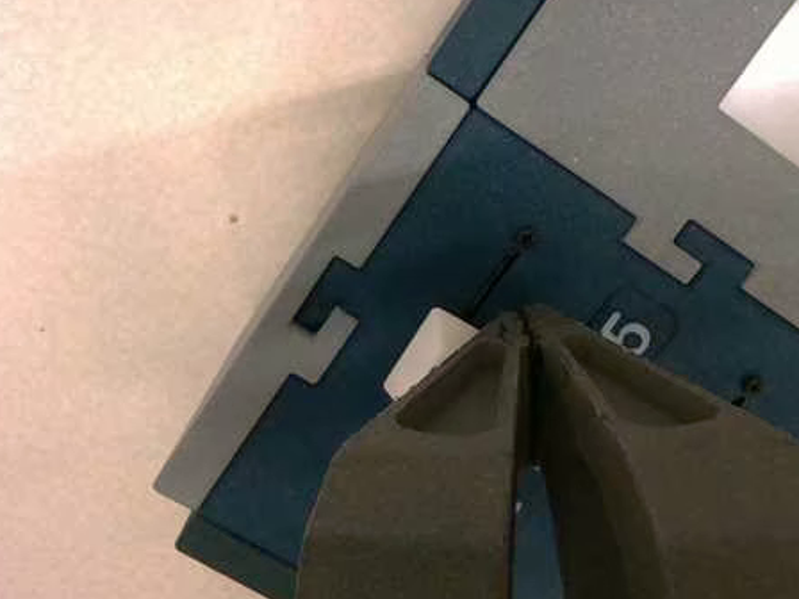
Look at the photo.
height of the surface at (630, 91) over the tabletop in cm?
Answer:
8.7
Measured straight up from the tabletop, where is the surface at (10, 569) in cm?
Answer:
0.0
